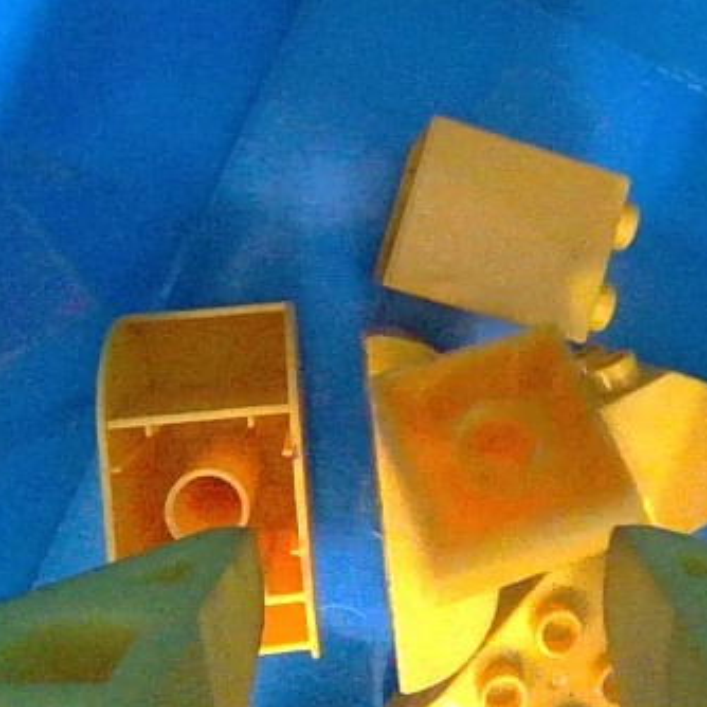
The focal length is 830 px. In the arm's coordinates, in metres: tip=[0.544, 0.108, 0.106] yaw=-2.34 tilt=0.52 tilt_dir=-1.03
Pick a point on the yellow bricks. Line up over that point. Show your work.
Yellow bricks: pixel (502, 454)
Where the gripper would land: (410, 520)
Offset right in the picture ≈ 0.014 m
Offset up in the picture ≈ 0.008 m
Picture right, in the arm's axes = (cos(yaw), sin(yaw)) = (cos(-2.34), sin(-2.34)) = (-0.696, -0.718)
Picture up, in the arm's axes = (-sin(yaw), cos(yaw)) = (0.718, -0.696)
Move = offset right × picture right + offset up × picture up = 0.014 × (-0.696, -0.718) + 0.008 × (0.718, -0.696) = (-0.004, -0.016) m
Target = tip + move = (0.544, 0.108) + (-0.004, -0.016) = (0.540, 0.092) m
Length of the move = √((-0.004)² + (-0.016)²) = 0.016 m
Lined up already (within 0.02 m)? 0.016 < 0.02, so yes
